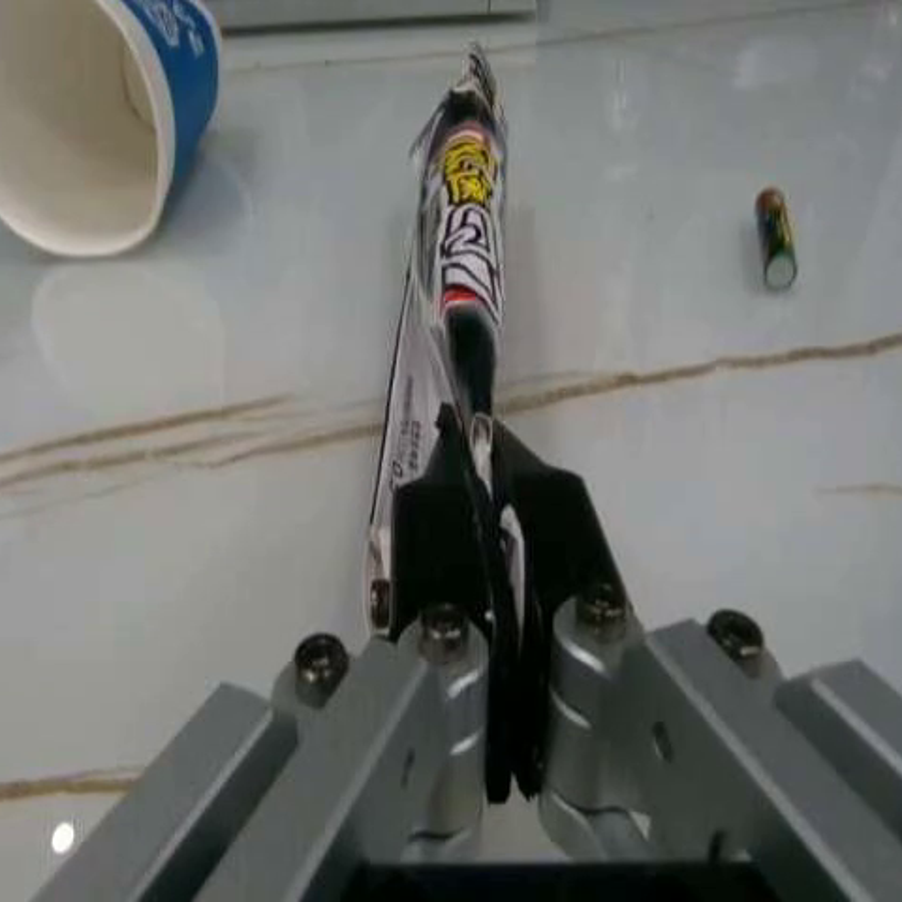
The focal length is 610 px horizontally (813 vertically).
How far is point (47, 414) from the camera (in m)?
0.18
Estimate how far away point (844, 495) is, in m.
0.14
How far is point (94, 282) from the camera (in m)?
0.23
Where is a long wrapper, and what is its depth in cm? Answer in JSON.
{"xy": [450, 318], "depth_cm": 14.3}
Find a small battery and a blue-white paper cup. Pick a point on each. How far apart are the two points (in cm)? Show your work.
Small battery: pixel (777, 239), depth ≈ 19.5 cm
Blue-white paper cup: pixel (66, 64), depth ≈ 26.4 cm
Gap across the image ≈ 28.1 cm
Depth gap = 26.4 − 19.5 = 6.9 cm
Total distance = √(gap across the image² + depth gap²) = √(28.1² + 6.9²) = 28.9 cm
